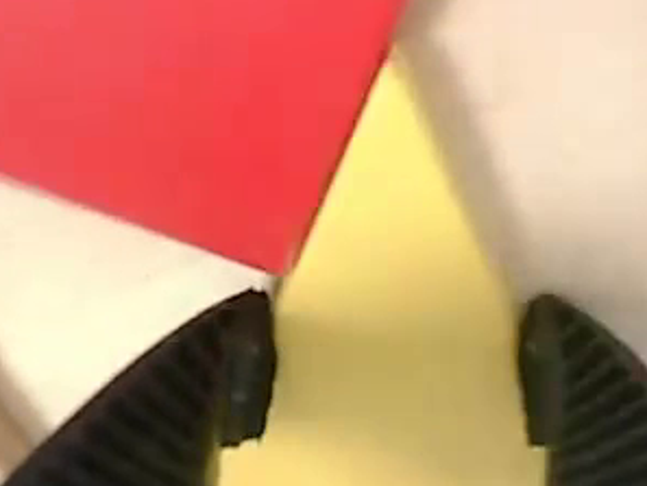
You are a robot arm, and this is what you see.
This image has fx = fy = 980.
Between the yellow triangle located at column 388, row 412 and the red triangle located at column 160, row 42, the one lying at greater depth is the yellow triangle.
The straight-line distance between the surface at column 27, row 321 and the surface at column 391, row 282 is 48 mm.
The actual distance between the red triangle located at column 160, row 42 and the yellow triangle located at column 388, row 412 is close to 55 mm.
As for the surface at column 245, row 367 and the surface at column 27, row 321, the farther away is the surface at column 27, row 321.
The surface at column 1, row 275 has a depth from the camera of 128 mm.
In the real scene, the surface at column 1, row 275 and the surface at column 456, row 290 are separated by 57 mm, point to point.
